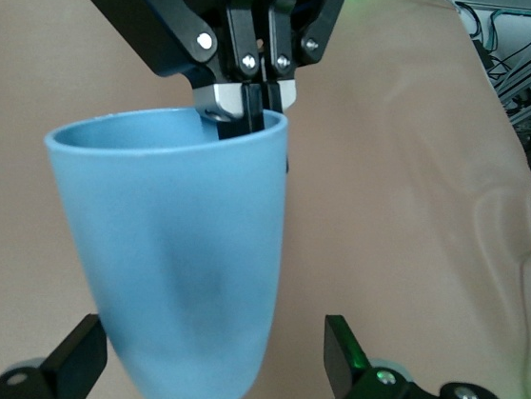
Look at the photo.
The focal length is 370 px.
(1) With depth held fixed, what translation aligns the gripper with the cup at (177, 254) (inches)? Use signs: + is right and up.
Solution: -0.4, 1.7
